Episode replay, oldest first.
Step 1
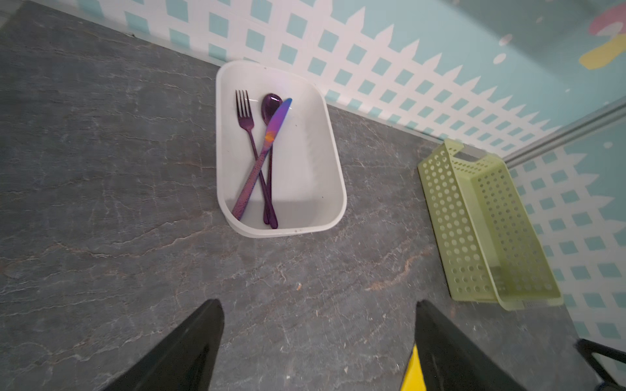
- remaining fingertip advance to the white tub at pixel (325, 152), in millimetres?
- The white tub at pixel (325, 152): 270 millimeters.
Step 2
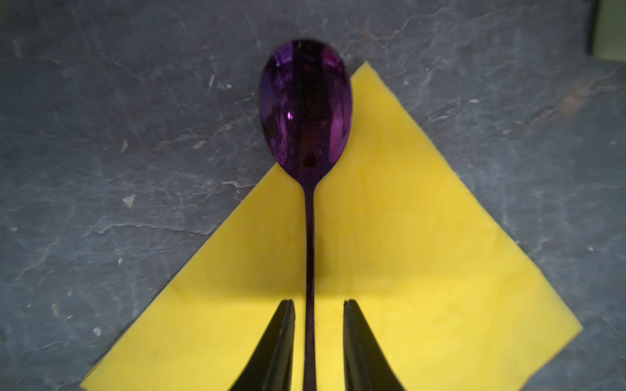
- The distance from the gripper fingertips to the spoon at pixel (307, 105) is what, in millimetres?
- I'd put it at 82 millimeters.
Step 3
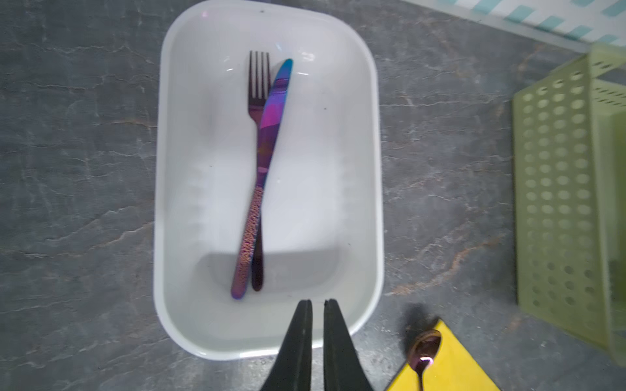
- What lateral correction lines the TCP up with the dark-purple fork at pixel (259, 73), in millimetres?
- Roughly 55 millimeters to the left for the dark-purple fork at pixel (259, 73).
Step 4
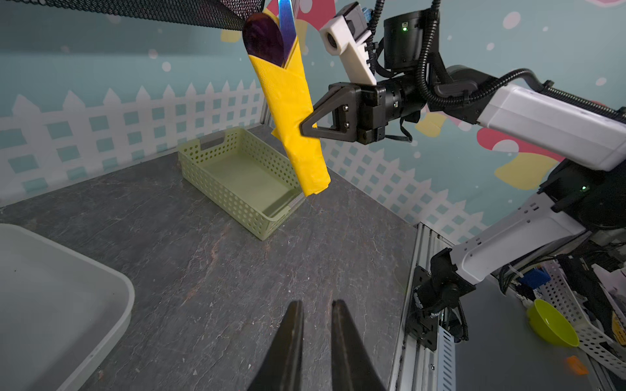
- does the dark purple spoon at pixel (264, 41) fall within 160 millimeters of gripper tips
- nope
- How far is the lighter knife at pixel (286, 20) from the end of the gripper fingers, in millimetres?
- About 253 millimeters straight-line.
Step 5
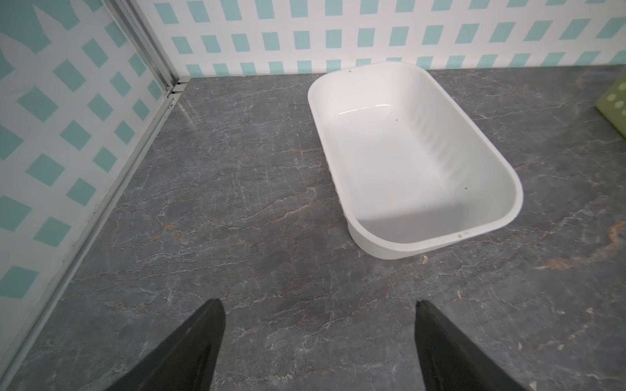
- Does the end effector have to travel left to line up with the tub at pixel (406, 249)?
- nope
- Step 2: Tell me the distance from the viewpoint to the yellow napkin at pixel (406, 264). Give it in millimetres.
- It's roughly 118 millimeters from the lens.
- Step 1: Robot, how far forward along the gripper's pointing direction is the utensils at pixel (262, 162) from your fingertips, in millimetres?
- Approx. 249 millimeters.
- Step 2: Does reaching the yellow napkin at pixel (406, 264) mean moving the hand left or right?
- Confirmed: right.
